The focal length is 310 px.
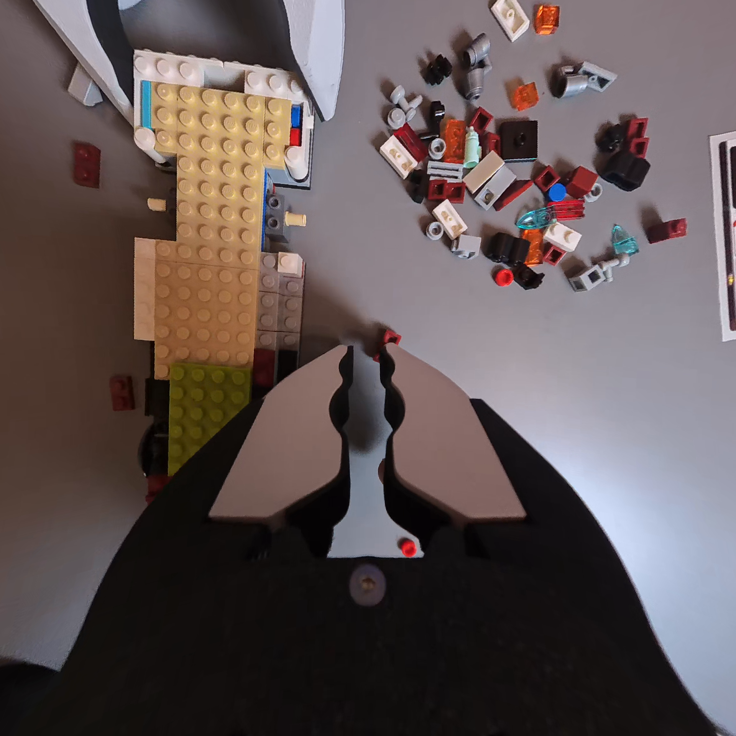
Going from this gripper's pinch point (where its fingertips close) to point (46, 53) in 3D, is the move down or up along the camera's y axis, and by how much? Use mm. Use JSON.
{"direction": "up", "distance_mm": 124}

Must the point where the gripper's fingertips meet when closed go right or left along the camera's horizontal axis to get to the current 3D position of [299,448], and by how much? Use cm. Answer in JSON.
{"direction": "left", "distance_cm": 1.7}

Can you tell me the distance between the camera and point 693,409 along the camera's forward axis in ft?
0.531

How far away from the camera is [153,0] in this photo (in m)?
0.128

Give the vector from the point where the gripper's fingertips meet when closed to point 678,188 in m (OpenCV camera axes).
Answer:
(0.148, -0.078, 0.003)

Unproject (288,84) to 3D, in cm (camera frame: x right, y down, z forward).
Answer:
(-3.0, -10.8, 11.8)

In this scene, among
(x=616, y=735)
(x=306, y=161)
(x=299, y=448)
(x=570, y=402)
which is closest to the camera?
(x=616, y=735)

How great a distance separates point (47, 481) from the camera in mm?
151

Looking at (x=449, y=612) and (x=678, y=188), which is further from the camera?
(x=678, y=188)

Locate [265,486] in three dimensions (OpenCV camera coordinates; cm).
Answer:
(-2.3, 2.7, 6.9)

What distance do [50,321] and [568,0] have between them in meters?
0.273

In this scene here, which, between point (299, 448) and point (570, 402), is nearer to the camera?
point (299, 448)

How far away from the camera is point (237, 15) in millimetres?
131

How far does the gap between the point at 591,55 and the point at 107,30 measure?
194 millimetres

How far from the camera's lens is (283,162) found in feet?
0.398

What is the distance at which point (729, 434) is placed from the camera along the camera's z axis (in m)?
0.164

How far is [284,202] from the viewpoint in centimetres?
12.9

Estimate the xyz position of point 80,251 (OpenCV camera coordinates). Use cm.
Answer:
(-13.0, -5.3, 14.0)

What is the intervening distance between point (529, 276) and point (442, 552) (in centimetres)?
13.4

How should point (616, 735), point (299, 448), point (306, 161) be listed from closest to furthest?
1. point (616, 735)
2. point (299, 448)
3. point (306, 161)

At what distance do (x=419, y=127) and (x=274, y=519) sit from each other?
0.541 feet

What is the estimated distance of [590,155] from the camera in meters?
0.144

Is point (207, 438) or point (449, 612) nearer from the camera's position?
point (449, 612)

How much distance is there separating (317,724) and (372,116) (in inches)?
7.30

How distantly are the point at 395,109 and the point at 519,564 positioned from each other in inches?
6.64

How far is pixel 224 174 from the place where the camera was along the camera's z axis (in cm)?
12.0

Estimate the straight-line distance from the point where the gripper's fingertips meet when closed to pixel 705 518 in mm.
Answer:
209
